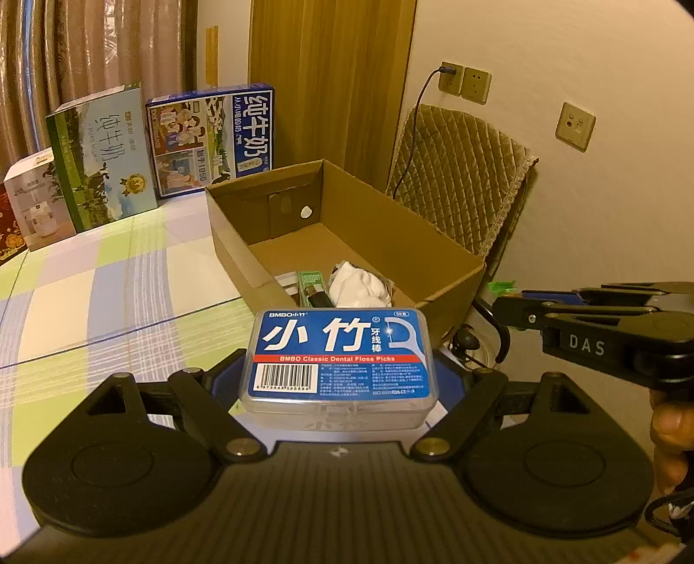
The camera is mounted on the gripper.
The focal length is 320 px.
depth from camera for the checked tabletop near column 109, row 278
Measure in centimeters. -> Somewhere near 44.5cm.
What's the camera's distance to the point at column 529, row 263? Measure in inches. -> Estimated at 29.2in.
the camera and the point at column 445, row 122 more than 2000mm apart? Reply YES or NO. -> NO
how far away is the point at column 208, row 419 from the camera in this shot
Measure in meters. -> The point at column 208, row 419 sits about 0.069m away.
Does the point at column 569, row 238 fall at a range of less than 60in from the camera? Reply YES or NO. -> YES
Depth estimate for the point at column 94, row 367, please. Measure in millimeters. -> Roughly 324mm from the viewpoint.
